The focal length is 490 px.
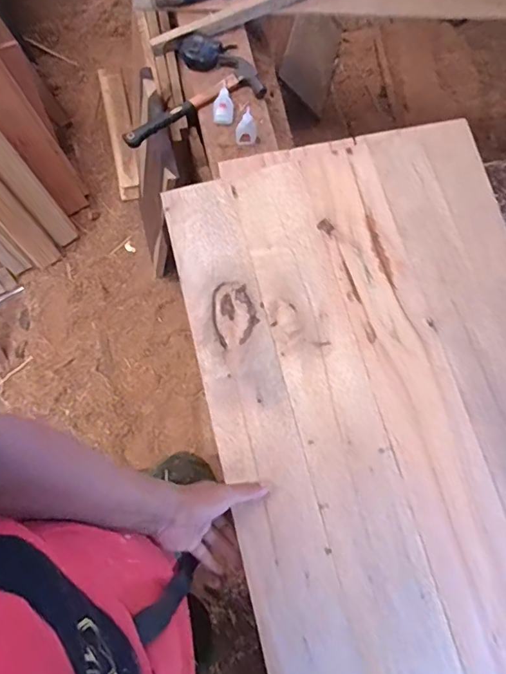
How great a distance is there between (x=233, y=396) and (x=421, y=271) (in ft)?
1.05

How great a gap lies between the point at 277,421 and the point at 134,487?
21.2cm

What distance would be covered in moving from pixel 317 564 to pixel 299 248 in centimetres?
41.4

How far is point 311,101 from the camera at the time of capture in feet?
4.58

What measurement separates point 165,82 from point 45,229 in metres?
0.79

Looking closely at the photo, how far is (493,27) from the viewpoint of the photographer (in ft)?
5.54

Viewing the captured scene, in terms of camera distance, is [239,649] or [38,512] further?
[239,649]

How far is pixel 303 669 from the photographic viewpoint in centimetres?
59.2

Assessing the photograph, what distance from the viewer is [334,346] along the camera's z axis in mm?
672

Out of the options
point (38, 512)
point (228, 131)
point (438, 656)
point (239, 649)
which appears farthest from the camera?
point (239, 649)

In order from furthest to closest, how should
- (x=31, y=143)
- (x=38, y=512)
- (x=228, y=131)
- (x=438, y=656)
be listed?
(x=31, y=143) → (x=228, y=131) → (x=438, y=656) → (x=38, y=512)

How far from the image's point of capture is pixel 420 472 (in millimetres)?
631

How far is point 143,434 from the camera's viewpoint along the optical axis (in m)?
1.52

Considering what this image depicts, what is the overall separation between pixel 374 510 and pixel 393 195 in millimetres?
445

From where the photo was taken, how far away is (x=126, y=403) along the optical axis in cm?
153.5

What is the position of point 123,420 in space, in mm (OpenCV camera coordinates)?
(-403, 258, 1525)

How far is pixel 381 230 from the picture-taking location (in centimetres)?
71.8

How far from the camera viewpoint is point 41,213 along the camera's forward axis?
5.226ft

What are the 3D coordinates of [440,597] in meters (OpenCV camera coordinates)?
(0.221, 0.306, 0.605)

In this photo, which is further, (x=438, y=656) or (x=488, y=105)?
(x=488, y=105)

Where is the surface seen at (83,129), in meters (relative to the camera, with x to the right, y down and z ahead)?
(-0.635, -0.779, 1.777)

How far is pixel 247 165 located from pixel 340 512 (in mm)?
521

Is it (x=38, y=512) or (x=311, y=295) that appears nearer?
(x=38, y=512)
